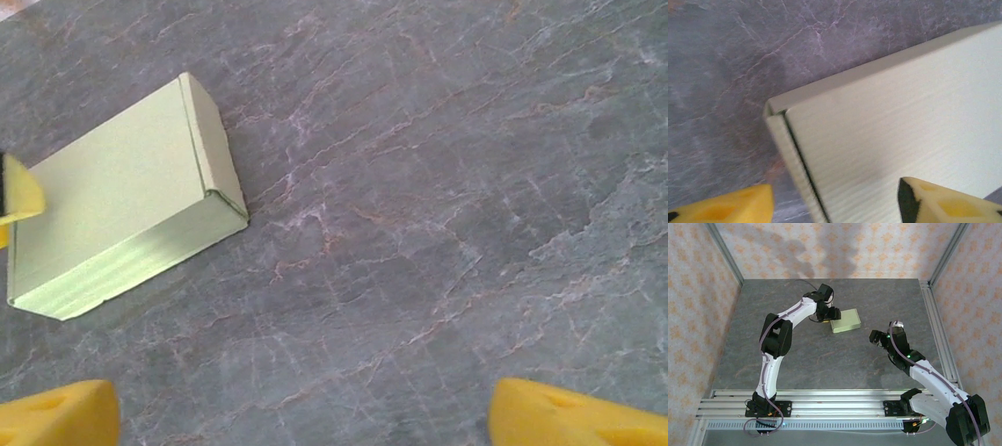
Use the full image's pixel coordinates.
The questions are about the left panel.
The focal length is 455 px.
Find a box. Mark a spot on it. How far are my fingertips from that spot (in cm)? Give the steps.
Where the fingertips would meet: at (303, 400), depth ≈ 9.3 cm
Box: at (123, 216), depth ≈ 26.0 cm
Ahead = object depth - fingertip depth = 26.0 - 9.3 = 16.7 cm
Right of the fingertips ≈ -10.3 cm
Down from the fingertips ≈ -4.3 cm
Straight-line distance = sqrt(ahead^2 + right^2 + down^2) = sqrt(16.7^2 + (-10.3)^2 + (-4.3)^2) = 20.1 cm
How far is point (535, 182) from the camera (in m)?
0.219
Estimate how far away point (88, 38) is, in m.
0.440
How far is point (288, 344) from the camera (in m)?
0.236
